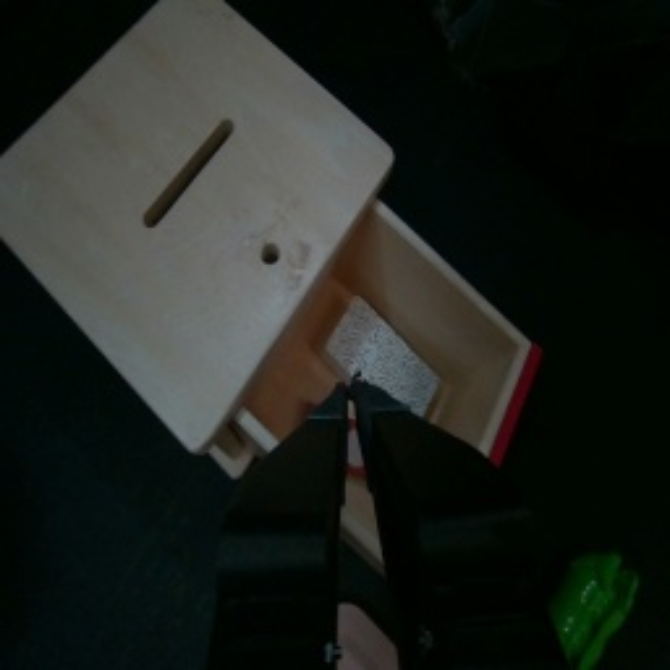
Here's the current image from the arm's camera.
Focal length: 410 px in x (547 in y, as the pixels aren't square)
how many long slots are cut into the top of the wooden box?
there's one long slot.

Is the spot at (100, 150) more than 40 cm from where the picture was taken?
No.

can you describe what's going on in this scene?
a dark gripper is reaching over a pale wooden box with its drawer pulled open. there's a speckled grey block in the drawer, and the drawer's front is red. the surroundings are very dark, with a shiny bright green object off in the lower right corner.

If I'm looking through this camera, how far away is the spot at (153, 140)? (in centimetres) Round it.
20

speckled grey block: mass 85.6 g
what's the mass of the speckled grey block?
the speckled grey block has a mass of 85.6 g.

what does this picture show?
it's a dim view of a gripper above a wooden box with an open drawer that has a speckled grey block inside.

